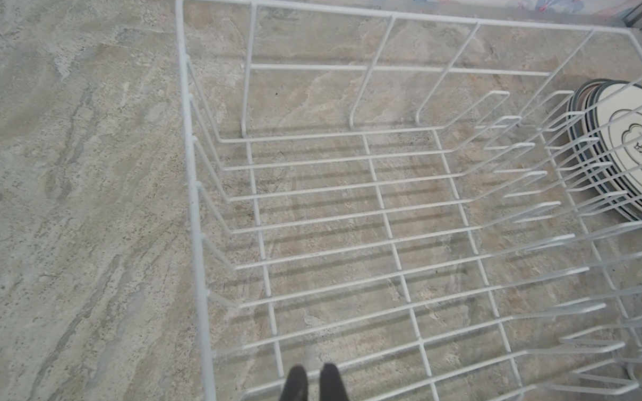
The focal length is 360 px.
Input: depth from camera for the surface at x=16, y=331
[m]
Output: Around 0.235 m.
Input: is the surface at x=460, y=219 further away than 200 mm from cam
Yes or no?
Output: Yes.
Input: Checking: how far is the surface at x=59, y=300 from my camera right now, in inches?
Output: Around 9.7 in.
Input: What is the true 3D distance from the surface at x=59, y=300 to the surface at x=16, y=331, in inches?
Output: Around 1.1 in.
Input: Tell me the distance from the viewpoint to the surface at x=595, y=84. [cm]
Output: Around 46.8 cm.
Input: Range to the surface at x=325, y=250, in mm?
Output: Around 314 mm.
